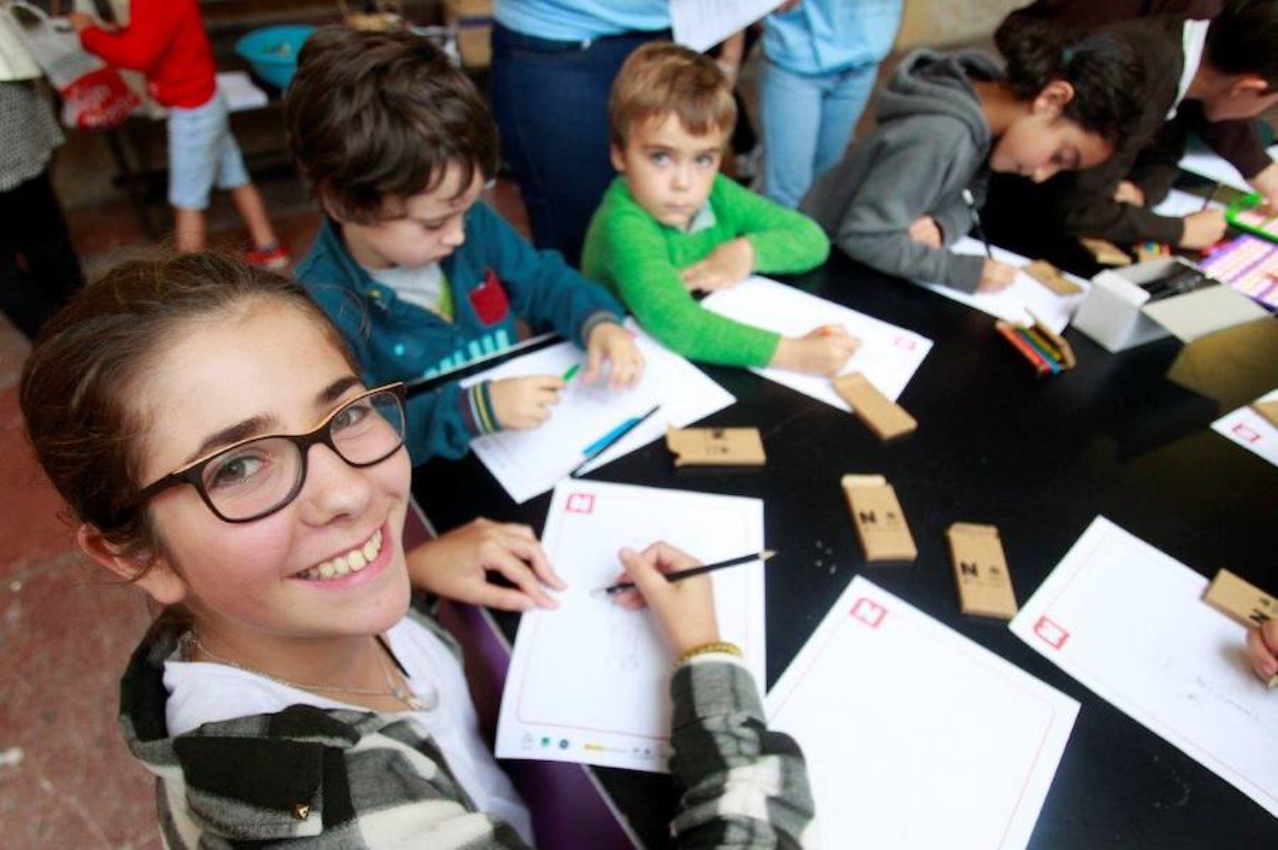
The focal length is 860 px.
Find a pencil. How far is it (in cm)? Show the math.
Location: (692, 571)
Opposite edges: (594, 592), (774, 552)
Size in the image = √((774 - 594)² + (592 - 552)²) = 184 px
Real size ≈ 13.7 cm
Depth = focal length × real size / size in the image = 860 × 13.7 / 184 = 64.0 cm
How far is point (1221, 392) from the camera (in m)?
0.861
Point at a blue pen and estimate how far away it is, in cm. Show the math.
Location: (611, 439)
Opposite edges: (568, 473), (659, 405)
Size in the image = √((659 - 568)² + (473 - 405)²) = 114 px
Real size ≈ 10.2 cm
Depth = focal length × real size / size in the image = 860 × 10.2 / 114 = 76.9 cm
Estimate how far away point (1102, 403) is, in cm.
83.5
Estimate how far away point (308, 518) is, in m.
0.509
